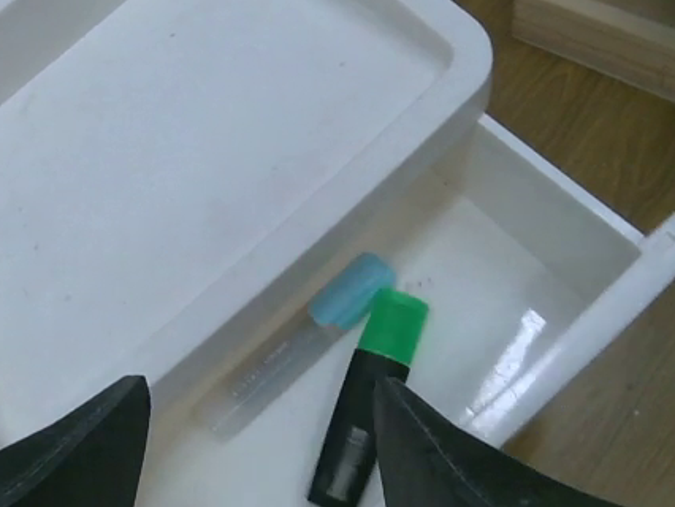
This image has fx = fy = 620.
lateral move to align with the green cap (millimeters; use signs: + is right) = +56
